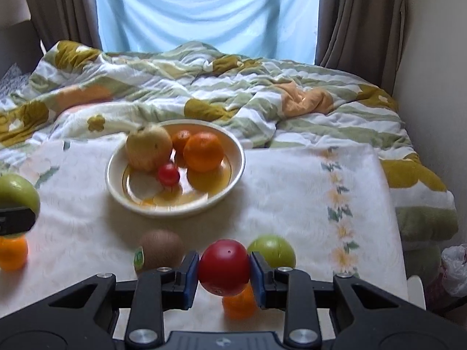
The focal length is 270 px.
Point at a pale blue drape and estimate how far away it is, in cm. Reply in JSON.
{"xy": [249, 11], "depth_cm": 123.6}
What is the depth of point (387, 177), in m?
0.526
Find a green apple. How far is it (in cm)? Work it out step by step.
Pixel: (276, 249)
Endpoints: (255, 238), (295, 264)
Size in the image = sqrt((295 - 255)^2 + (264 - 238)^2) = 48 px
Real size: about 4.8 cm
Distance = focal length * real size / size in the image = 270 * 4.8 / 48 = 27.0 cm
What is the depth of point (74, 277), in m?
0.280
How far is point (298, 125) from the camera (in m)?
0.820
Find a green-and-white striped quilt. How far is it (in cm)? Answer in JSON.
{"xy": [192, 81], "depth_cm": 104.7}
